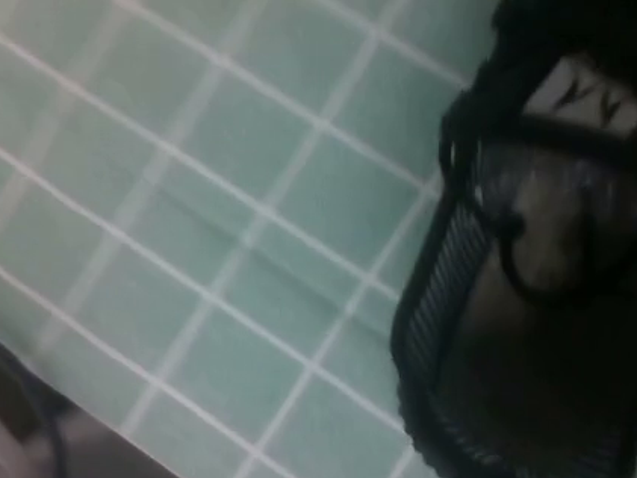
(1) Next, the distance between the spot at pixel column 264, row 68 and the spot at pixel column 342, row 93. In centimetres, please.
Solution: 3.3 cm
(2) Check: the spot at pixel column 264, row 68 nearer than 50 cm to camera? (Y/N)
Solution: Y
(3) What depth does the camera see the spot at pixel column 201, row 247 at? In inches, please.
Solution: 14.2 in
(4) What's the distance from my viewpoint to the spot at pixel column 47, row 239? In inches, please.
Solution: 15.0 in
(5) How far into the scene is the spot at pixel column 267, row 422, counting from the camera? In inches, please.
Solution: 13.7 in
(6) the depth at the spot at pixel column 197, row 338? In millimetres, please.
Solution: 359 mm
